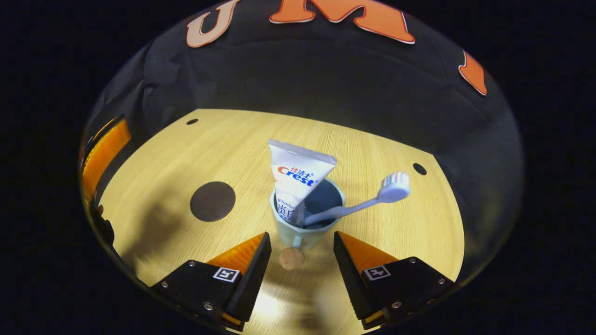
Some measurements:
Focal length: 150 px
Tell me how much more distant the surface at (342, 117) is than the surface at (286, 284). 32.1 centimeters
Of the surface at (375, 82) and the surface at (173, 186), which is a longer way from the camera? the surface at (375, 82)
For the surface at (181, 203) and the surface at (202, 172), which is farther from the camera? the surface at (202, 172)
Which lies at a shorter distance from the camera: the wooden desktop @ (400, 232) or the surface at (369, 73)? the wooden desktop @ (400, 232)
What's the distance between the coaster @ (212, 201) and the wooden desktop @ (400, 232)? 37.4 centimeters
